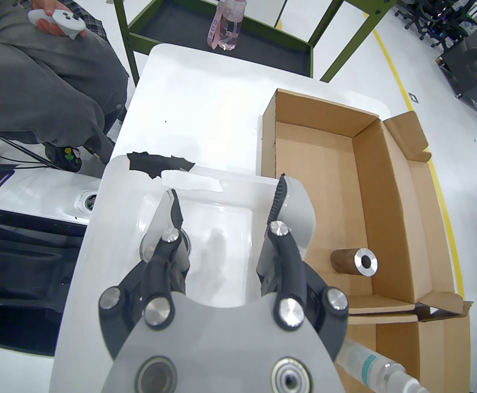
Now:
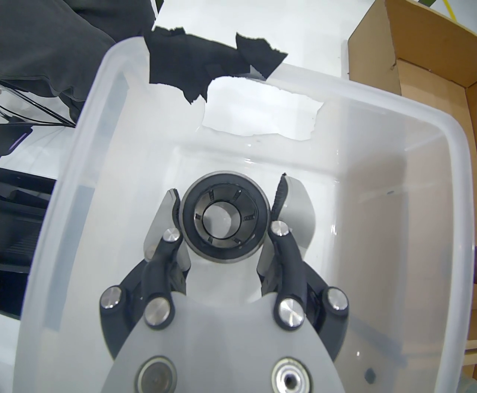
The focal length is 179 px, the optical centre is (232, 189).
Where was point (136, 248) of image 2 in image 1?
[118, 264]
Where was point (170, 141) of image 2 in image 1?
[141, 191]
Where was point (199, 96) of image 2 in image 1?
[157, 176]
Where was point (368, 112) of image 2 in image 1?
[241, 182]
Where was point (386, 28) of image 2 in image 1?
[274, 119]
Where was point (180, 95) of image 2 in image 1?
[147, 175]
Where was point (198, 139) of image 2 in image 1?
[160, 190]
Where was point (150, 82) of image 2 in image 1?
[130, 169]
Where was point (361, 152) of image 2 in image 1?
[254, 196]
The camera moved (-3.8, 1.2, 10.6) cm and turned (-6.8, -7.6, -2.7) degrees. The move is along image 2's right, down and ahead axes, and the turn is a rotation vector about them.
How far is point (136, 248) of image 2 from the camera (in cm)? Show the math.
Same point in image 1: (118, 264)
Lens distortion: small
Corrected for the turn = (118, 264) rotated by (6.8, 7.6, 2.7) degrees = (150, 232)
Parallax in y = 232 − 248 = -16 px
Pixels from centre = 232 − 189 = 43 px
Depth = (focal length × move down − pixels from centre × move ahead) ÷ parallax = (179 × 1.2 − 43 × 10.6) ÷ (-16) = (214.8 − 455.8) ÷ (-16) = -241 ÷ (-16) = 15.1 cm
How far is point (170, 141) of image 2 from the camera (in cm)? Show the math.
Same point in image 1: (141, 191)
Lens distortion: small
Corrected for the turn = (141, 191) rotated by (6.8, 7.6, 2.7) degrees = (169, 167)
Parallax in y = 167 − 141 = 26 px
Pixels from centre = 167 − 189 = -22 px
Depth = (focal length × move down − pixels from centre × move ahead) ÷ parallax = (179 × 1.2 − (-22) × 10.6) ÷ 26 = (214.8 − (-233.2)) ÷ 26 = 448 ÷ 26 = 17.2 cm
